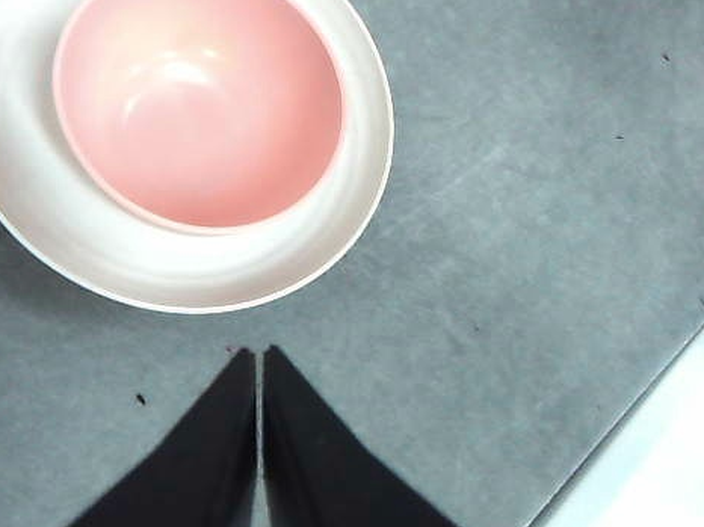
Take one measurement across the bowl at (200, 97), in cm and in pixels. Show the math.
Real size ≈ 12.4 cm
Edges: (55, 98), (342, 98)
Size in pixels = 342 − 55 = 287 px
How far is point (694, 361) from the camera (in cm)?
37.8
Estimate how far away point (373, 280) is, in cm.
33.9
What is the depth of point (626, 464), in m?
0.345
